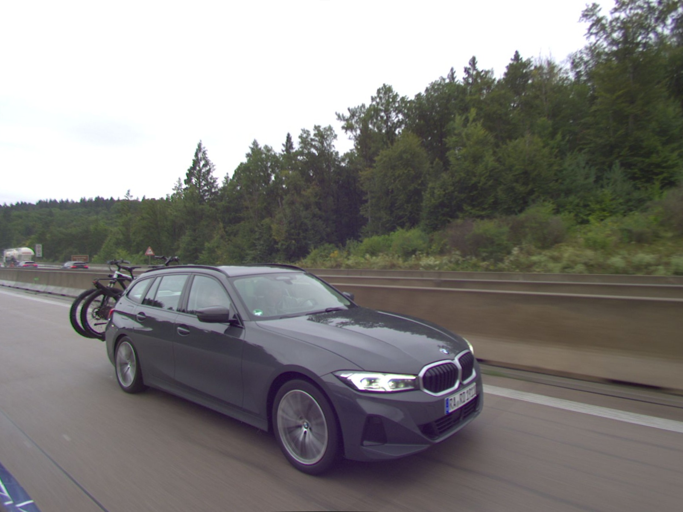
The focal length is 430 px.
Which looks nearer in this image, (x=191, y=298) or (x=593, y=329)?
(x=593, y=329)

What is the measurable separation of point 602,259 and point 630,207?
57.0ft

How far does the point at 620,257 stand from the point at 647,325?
73.8 ft

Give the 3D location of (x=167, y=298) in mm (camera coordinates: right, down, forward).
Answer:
(-2653, 620, 6336)

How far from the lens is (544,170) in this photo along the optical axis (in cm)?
4219

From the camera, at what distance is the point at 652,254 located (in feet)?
75.9

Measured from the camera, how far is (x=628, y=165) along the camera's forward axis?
147ft

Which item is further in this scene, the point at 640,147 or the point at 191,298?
the point at 640,147

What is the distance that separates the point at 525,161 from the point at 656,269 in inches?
894

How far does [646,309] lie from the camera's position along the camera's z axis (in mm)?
5021

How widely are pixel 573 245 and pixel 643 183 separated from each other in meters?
21.6

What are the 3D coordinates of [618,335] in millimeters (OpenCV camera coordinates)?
(3268, 919, 5179)

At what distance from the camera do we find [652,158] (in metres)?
42.3

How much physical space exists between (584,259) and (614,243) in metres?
4.07

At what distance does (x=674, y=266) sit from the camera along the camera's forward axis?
22.6 m

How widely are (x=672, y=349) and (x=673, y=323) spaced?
0.28 m

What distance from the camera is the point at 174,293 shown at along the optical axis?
6492 mm

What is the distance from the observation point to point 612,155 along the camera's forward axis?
146 ft

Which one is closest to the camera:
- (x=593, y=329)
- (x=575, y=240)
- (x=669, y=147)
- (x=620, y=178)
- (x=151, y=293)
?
(x=593, y=329)

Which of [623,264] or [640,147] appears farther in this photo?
[640,147]

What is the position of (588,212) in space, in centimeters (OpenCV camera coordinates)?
(2199, -377, 3897)

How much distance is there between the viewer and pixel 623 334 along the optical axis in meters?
5.16

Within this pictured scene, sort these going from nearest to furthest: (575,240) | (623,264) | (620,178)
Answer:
(623,264) < (575,240) < (620,178)
